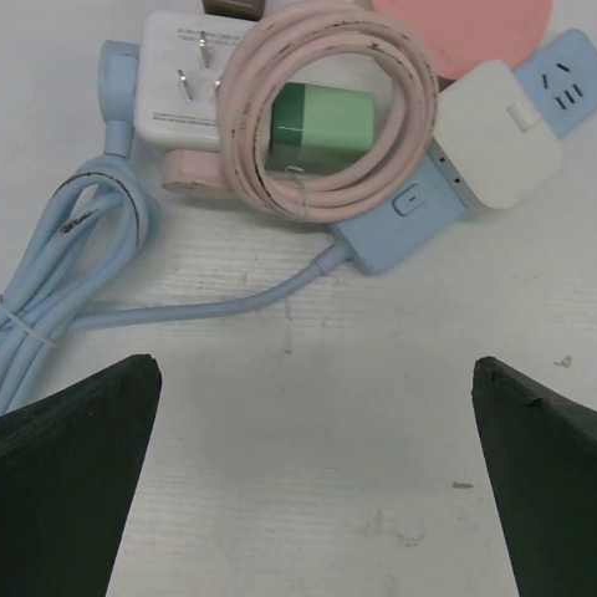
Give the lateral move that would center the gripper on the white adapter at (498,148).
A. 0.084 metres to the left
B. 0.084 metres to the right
B.
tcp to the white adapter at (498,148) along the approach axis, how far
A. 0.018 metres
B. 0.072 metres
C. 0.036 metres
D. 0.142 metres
D.
